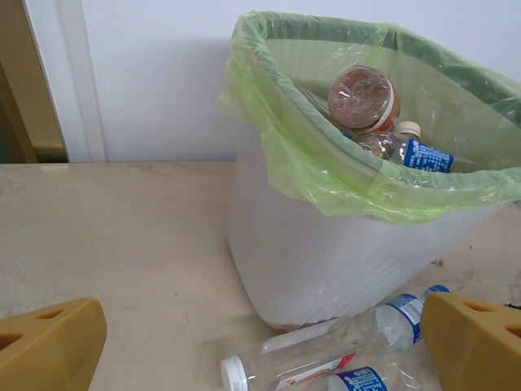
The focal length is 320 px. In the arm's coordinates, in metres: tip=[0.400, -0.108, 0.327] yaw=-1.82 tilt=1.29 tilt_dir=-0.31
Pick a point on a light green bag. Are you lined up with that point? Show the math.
Light green bag: at (326, 162)
Where the gripper would land if lowered straight down: below the image
Gap right in the image ≈ 0.044 m
Gap up in the image ≈ 0.106 m
Image right, in the arm's axes = (cos(yaw), sin(yaw)) = (cos(-1.82), sin(-1.82)) = (-0.247, -0.969)
Image up, in the arm's axes = (-sin(yaw), cos(yaw)) = (0.969, -0.247)
Move = gap right * image right + gap up * image up = 0.044 * (-0.247, -0.969) + 0.106 * (0.969, -0.247) = (0.092, -0.069) m
Target = tip + move = (0.400, -0.108) + (0.092, -0.069) = (0.492, -0.177) m
Length of the move = sqrt(0.092^2 + (-0.069)^2) = 0.115 m
Lined up (within 0.02 m)? 0.115 >= 0.02, so no
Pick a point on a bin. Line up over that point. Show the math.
Bin: at (326, 252)
Where the gripper would land if lowered straight down: below the image
Gap right in the image ≈ 0.075 m
Gap up in the image ≈ 0.105 m
Image right, in the arm's axes = (cos(yaw), sin(yaw)) = (cos(-1.82), sin(-1.82)) = (-0.247, -0.969)
Image up, in the arm's axes = (-sin(yaw), cos(yaw)) = (0.969, -0.247)
Move = gap right * image right + gap up * image up = 0.075 * (-0.247, -0.969) + 0.105 * (0.969, -0.247) = (0.083, -0.099) m
Target = tip + move = (0.400, -0.108) + (0.083, -0.099) = (0.483, -0.207) m
Length of the move = sqrt(0.083^2 + (-0.099)^2) = 0.129 m
Lined up before the move (within 0.02 m)? 0.129 >= 0.02, so no
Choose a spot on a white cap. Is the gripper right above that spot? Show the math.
White cap: at (232, 371)
Where the gripper would land if lowered straight down: below the image
Gap right in the image ≈ 0.027 m
Gap up in the image ≈ 0.064 m
Image right, in the arm's axes = (cos(yaw), sin(yaw)) = (cos(-1.82), sin(-1.82)) = (-0.247, -0.969)
Image up, in the arm's axes = (-sin(yaw), cos(yaw)) = (0.969, -0.247)
Move = gap right * image right + gap up * image up = 0.027 * (-0.247, -0.969) + 0.064 * (0.969, -0.247) = (0.055, -0.042) m
Target = tip + move = (0.400, -0.108) + (0.055, -0.042) = (0.455, -0.150) m
Length of the move = sqrt(0.055^2 + (-0.042)^2) = 0.069 m
Lined up (within 0.02 m)? 0.069 >= 0.02, so no
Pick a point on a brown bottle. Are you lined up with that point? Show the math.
Brown bottle: at (364, 99)
Where the gripper would land if lowered straight down: below the image
Gap right in the image ≈ 0.099 m
Gap up in the image ≈ 0.218 m
Image right, in the arm's axes = (cos(yaw), sin(yaw)) = (cos(-1.82), sin(-1.82)) = (-0.247, -0.969)
Image up, in the arm's axes = (-sin(yaw), cos(yaw)) = (0.969, -0.247)
Move = gap right * image right + gap up * image up = 0.099 * (-0.247, -0.969) + 0.218 * (0.969, -0.247) = (0.187, -0.150) m
Target = tip + move = (0.400, -0.108) + (0.187, -0.150) = (0.587, -0.258) m
Length of the move = sqrt(0.187^2 + (-0.150)^2) = 0.240 m
Lined up (within 0.02 m)? 0.240 >= 0.02, so no
